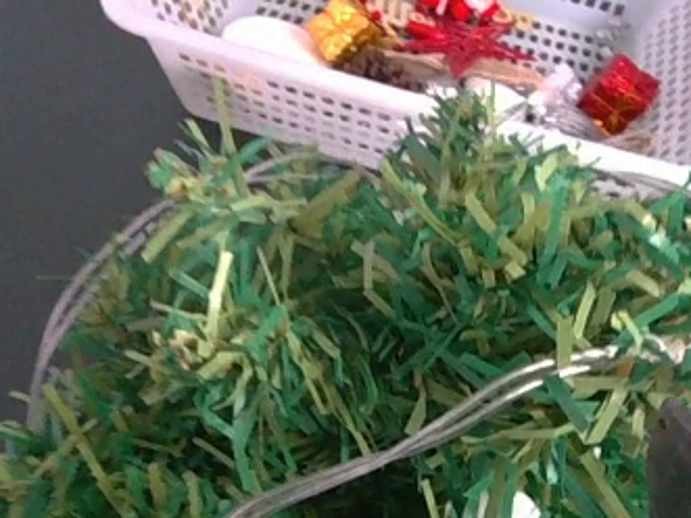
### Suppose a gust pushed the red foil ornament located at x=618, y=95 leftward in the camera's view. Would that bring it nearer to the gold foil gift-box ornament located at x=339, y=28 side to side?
yes

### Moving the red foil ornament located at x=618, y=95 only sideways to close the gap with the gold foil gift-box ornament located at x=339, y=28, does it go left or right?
left

